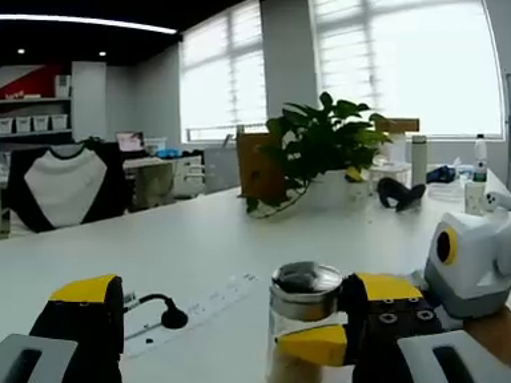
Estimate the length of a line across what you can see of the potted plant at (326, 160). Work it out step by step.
Real size ≈ 33.2 cm
Edge pixels: (264, 146), (363, 169)
Size in pixels = √((363 - 264)² + (169 - 146)²) = 102 px
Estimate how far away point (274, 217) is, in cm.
81.2
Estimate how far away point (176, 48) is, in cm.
428.5
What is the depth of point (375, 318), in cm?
7.0
